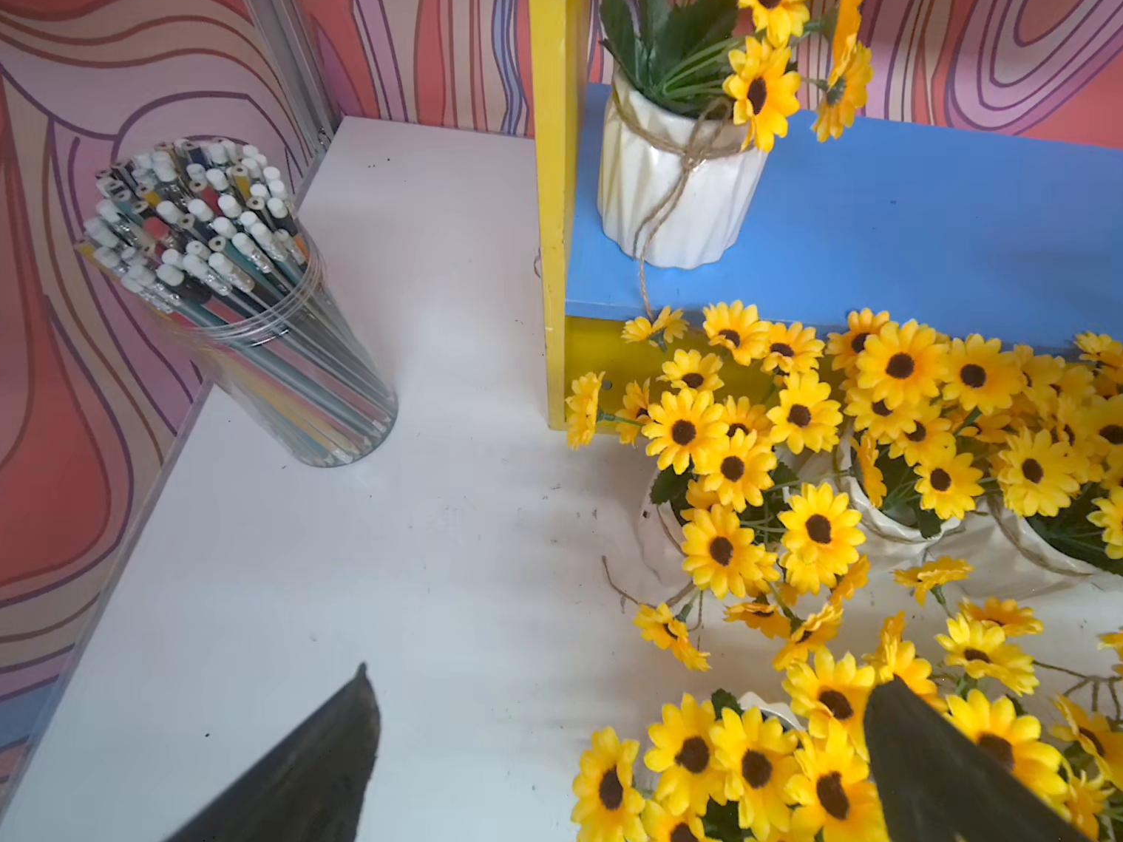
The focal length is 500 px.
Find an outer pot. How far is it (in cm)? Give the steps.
Location: (691, 241)
Endpoints: (601, 155), (747, 210)
Span in the image = √((747 - 601)² + (210 - 155)²) = 156 px
True span ≈ 8.2 cm
Depth = focal length · true span / span in the image = 500 · 8.2 / 156 = 26.3 cm
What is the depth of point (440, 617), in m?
0.33
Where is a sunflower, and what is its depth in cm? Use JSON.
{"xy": [608, 798], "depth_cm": 18.5}
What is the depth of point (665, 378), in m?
0.26
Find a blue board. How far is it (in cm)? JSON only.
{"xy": [1026, 241], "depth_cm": 33.0}
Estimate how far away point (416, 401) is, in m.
0.40
